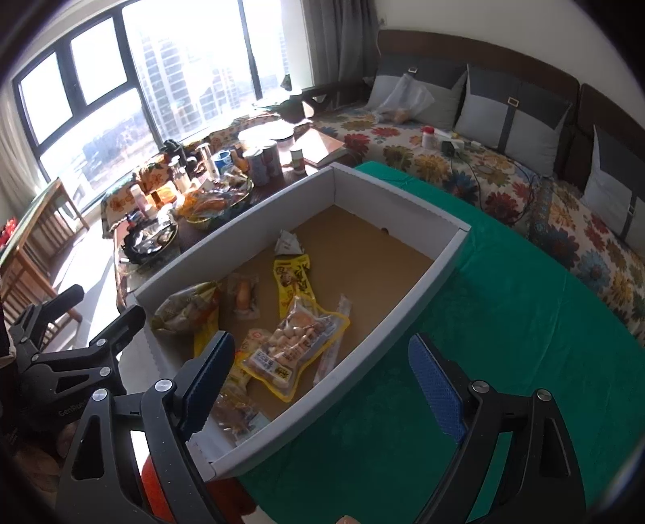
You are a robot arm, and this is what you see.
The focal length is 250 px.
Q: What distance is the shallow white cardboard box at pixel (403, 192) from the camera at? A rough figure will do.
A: around 40 cm
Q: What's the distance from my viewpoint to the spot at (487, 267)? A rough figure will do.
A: around 40 cm
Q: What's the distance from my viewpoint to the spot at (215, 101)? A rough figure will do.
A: around 218 cm
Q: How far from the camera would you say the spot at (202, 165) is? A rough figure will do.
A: around 94 cm
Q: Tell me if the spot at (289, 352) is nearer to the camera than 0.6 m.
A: yes
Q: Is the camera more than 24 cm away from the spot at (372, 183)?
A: yes
